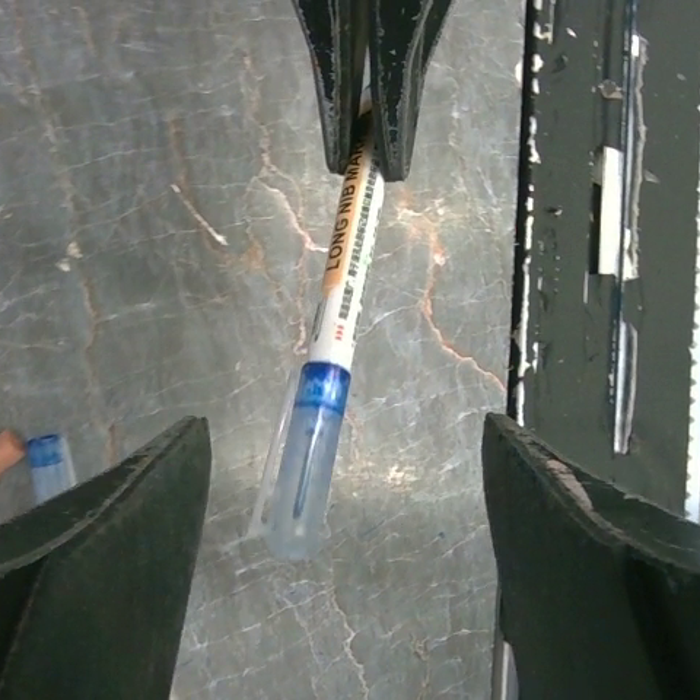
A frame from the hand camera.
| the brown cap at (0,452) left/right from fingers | left by 13 centimetres |
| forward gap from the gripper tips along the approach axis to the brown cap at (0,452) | 4 centimetres |
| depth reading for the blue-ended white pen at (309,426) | 14 centimetres |
